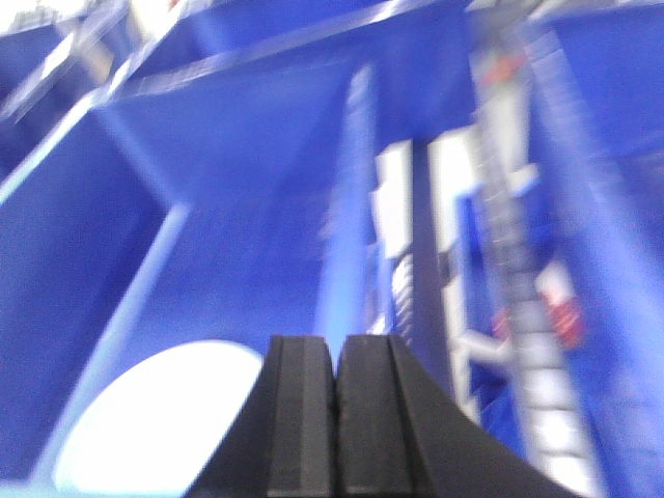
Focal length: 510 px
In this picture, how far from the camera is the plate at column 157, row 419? 0.448 metres
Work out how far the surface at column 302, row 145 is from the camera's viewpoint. 0.618 metres
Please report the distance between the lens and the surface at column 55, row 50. 0.919 metres
